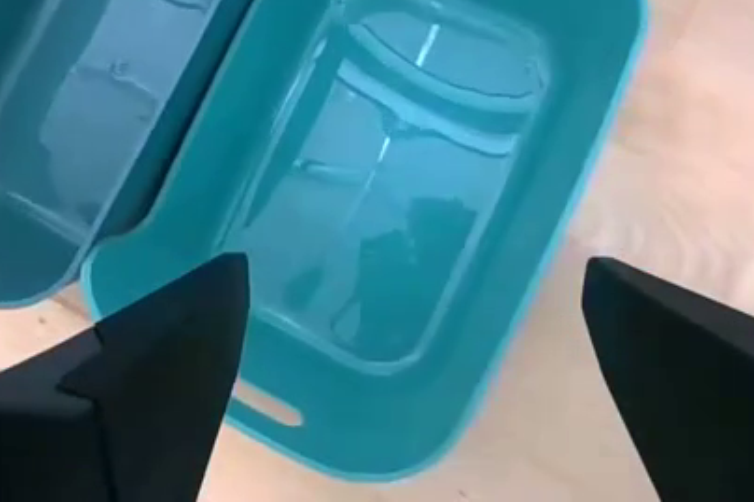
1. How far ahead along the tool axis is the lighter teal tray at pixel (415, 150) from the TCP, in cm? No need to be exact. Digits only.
17
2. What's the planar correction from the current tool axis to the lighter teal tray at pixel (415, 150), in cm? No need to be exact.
1 to the right and 3 down
